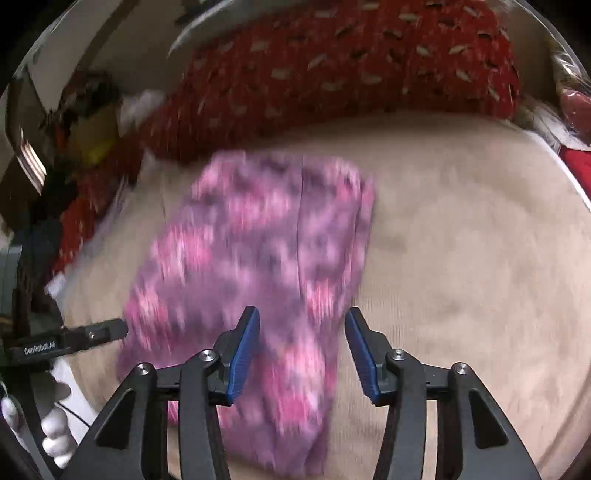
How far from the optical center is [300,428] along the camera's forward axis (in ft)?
0.323

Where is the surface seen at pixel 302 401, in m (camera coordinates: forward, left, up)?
(0.108, -0.002, -0.085)

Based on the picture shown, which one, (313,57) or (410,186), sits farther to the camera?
(313,57)

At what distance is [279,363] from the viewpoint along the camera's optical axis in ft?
0.407

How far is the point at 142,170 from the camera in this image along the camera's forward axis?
594 mm

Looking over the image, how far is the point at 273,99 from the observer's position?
41.5 centimetres

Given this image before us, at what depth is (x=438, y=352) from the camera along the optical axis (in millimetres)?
123

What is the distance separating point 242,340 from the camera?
89 mm

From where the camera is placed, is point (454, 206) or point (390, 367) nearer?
point (390, 367)

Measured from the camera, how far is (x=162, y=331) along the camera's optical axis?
15.9 centimetres

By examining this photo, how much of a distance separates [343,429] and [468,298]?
0.426 feet

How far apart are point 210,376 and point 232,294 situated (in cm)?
9.4

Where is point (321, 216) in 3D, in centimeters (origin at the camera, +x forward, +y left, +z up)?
(18.9, -1.9, 2.8)

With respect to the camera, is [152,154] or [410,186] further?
[152,154]

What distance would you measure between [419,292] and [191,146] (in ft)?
2.099

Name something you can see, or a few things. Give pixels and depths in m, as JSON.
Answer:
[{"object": "beige blanket", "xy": [462, 259], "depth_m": 0.153}, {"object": "folded purple floral garment", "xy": [255, 259], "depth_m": 0.173}]

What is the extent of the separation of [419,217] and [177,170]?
0.596 m

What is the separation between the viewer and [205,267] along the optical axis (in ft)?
0.592
